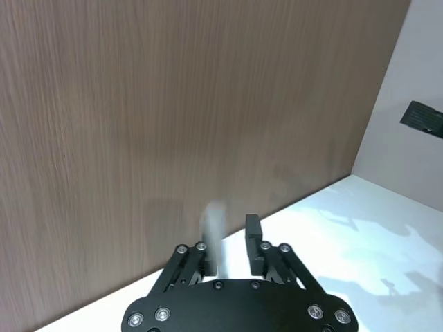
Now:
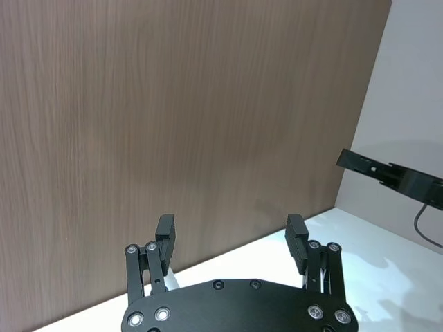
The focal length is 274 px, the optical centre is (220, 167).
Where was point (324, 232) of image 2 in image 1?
[341, 201]
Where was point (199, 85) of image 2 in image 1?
[213, 25]
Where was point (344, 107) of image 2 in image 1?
[371, 60]
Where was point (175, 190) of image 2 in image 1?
[185, 162]
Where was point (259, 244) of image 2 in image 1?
[276, 217]
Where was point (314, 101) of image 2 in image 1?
[342, 51]
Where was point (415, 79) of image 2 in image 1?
out of view
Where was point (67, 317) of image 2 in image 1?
[66, 316]
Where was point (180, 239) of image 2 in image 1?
[191, 218]
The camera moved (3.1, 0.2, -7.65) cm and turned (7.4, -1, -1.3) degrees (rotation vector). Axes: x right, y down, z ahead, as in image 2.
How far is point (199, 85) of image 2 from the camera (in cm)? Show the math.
In image 1: (213, 25)
Lens distortion: small
Without the rotation = (213, 25) rotated by (-7.4, 1, 1.3) degrees = (221, 67)
Parallax in x = 221 - 199 = 22 px
Pixels from centre = 221 - 220 = 1 px
Depth = (focal length · move right - pixels from centre · move ahead) / parallax = (274 · 3.1 - 1 · (-7.65)) / 22 = (849.4 - (-7.65)) / 22 = 857.05 / 22 = 39.0 cm
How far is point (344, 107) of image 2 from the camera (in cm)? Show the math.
In image 1: (371, 60)
Lens distortion: small
Without the rotation = (371, 60) rotated by (-7.4, 1, 1.3) degrees = (373, 102)
Parallax in x = 373 - 344 = 29 px
Pixels from centre = 373 - 220 = 153 px
Depth = (focal length · move right - pixels from centre · move ahead) / parallax = (274 · 3.1 - 153 · (-7.65)) / 29 = (849.4 - (-1170.45)) / 29 = 2019.85 / 29 = 69.6 cm
